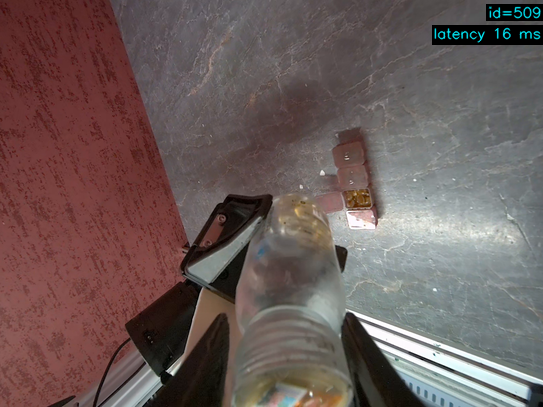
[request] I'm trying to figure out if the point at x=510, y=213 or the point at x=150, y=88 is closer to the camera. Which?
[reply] The point at x=510, y=213
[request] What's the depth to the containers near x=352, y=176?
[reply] Roughly 30 cm
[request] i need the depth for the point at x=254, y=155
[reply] Roughly 43 cm
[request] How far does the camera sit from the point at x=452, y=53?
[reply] Roughly 21 cm
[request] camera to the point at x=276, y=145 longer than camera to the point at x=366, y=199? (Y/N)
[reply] Y
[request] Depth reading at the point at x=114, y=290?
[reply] Roughly 66 cm
